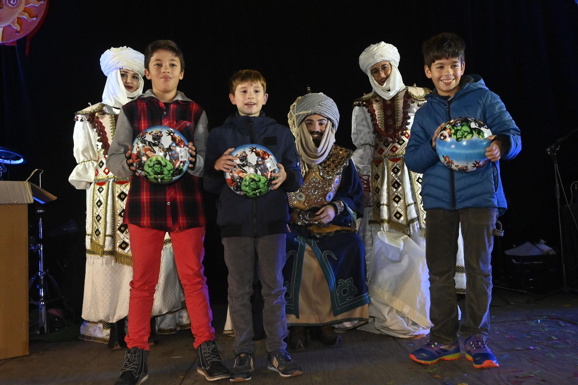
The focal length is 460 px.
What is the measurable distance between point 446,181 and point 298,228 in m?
1.03

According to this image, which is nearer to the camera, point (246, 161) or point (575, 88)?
point (246, 161)

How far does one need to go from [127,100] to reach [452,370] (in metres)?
2.55

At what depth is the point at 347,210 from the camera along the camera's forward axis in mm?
2977

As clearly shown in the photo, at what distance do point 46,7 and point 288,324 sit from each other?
3.44m

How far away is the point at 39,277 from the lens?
339cm

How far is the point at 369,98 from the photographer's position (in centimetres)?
333

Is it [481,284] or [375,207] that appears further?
[375,207]

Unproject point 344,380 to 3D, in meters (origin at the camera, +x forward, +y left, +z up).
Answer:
(2.03, -0.24, -0.83)

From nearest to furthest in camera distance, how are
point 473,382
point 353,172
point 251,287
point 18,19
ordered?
point 473,382
point 251,287
point 353,172
point 18,19

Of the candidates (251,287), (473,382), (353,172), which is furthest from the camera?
(353,172)

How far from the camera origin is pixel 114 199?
10.0 ft

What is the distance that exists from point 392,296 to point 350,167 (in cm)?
87

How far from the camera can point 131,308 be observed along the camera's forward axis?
7.14 ft

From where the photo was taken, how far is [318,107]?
3.01m

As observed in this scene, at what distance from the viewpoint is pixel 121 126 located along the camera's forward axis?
227cm

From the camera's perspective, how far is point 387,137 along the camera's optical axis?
10.5 ft

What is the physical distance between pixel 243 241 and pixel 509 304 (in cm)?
237

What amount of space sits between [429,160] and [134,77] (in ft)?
6.85

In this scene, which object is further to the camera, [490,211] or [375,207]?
[375,207]

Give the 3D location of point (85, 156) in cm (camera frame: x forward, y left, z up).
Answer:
(317, 140, 24)

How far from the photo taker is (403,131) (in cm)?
318

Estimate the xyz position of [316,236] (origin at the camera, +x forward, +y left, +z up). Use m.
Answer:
(2.87, -0.17, -0.28)
